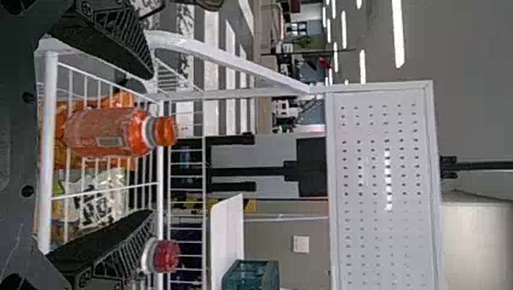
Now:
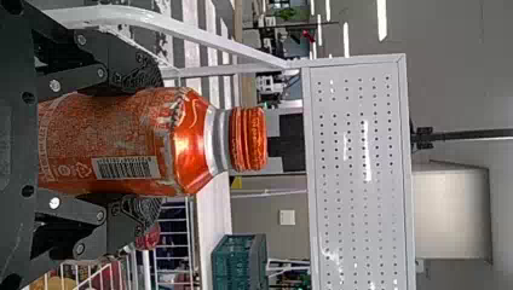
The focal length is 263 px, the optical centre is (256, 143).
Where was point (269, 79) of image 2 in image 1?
[284, 103]
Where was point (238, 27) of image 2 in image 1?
[257, 52]
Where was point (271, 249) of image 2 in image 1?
[284, 278]
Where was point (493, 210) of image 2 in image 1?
out of view
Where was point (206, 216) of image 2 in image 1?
[219, 239]
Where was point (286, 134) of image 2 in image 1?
[304, 159]
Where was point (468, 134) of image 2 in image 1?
[496, 165]
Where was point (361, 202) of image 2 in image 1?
[385, 232]
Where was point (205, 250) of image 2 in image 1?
[216, 275]
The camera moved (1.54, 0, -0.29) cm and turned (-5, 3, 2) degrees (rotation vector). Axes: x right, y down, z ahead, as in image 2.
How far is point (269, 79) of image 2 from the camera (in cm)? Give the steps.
Same point in image 1: (284, 103)
Lens distortion: small
Corrected for the turn = (284, 103) rotated by (5, -3, -2) degrees = (269, 79)
Parallax in x = 269 - 269 = 0 px, too small to triangulate
Depth by eye: about 824.4 cm
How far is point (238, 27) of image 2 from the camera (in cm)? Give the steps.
Same point in image 1: (257, 52)
Lens distortion: small
Corrected for the turn = (257, 52) rotated by (5, -3, -2) degrees = (239, 26)
Parallax in x = 239 - 238 = 1 px, too small to triangulate
Depth by eye: about 592.9 cm
